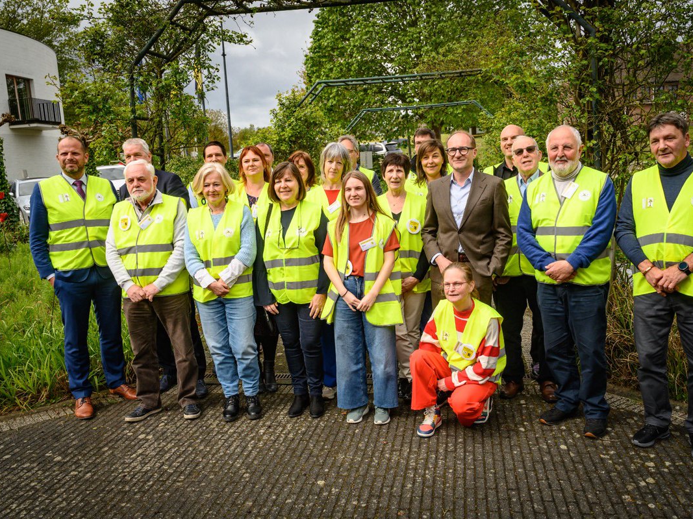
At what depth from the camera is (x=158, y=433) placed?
4.25 m

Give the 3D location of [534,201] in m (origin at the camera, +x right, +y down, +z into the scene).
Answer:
(1.39, -0.43, 4.00)

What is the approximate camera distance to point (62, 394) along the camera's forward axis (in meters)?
5.06

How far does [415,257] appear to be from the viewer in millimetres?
4614

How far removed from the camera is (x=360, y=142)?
20181 millimetres

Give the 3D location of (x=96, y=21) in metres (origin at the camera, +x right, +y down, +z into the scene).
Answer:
(-4.19, -3.99, 9.29)

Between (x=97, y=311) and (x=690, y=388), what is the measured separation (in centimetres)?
462

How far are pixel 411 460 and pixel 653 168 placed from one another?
254 centimetres

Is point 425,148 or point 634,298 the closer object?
point 634,298

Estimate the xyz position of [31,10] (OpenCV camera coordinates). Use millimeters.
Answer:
(-22615, -17900, 39938)

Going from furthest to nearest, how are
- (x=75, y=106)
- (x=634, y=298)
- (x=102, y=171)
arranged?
(x=102, y=171) > (x=75, y=106) > (x=634, y=298)

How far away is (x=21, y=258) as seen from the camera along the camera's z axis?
1015 centimetres

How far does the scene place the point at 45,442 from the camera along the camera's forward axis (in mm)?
4227

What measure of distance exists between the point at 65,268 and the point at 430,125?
17.2 metres

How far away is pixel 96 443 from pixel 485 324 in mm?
3032

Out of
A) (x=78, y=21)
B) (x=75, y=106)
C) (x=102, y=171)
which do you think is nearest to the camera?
(x=75, y=106)

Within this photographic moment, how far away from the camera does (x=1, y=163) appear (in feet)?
46.5

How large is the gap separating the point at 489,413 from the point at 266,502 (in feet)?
5.80

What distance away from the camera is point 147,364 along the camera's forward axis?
4627 millimetres

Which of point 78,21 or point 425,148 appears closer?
point 425,148

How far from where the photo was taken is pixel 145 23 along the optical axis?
8.07m

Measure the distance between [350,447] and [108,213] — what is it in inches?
115
